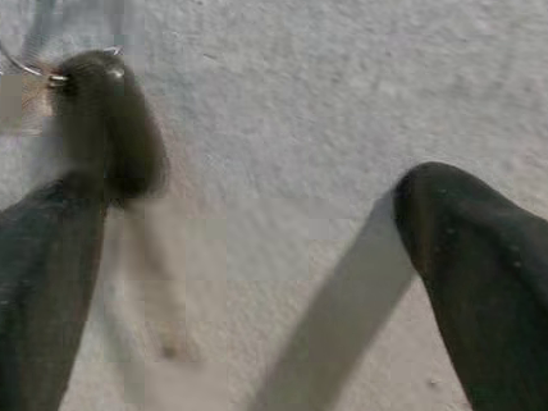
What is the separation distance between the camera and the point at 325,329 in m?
0.123

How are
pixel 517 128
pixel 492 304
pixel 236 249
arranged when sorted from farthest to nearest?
pixel 236 249
pixel 517 128
pixel 492 304

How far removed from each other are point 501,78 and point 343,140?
2.9 cm

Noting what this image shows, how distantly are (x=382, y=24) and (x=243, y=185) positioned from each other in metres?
0.042

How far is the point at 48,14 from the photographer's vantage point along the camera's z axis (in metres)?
0.099

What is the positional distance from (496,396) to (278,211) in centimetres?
5.2

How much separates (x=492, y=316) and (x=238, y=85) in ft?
0.192

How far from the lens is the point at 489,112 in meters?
0.095

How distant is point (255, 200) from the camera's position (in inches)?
4.36

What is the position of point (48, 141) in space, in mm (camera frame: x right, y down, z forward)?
(-50, -14, 111)

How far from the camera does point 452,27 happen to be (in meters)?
0.089

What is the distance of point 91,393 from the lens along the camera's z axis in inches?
5.79

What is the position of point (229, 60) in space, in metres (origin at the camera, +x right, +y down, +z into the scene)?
(-0.009, -0.028, 0.098)

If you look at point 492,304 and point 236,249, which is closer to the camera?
point 492,304

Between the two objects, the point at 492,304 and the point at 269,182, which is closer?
the point at 492,304

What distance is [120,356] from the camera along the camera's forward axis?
13.9 cm

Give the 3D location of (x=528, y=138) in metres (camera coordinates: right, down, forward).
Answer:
(0.045, -0.012, 0.096)

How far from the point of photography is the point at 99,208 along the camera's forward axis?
0.315ft

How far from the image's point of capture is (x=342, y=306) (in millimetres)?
120

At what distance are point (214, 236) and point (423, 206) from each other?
0.048 meters

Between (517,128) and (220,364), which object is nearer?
(517,128)

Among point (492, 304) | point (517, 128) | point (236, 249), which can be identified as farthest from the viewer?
point (236, 249)
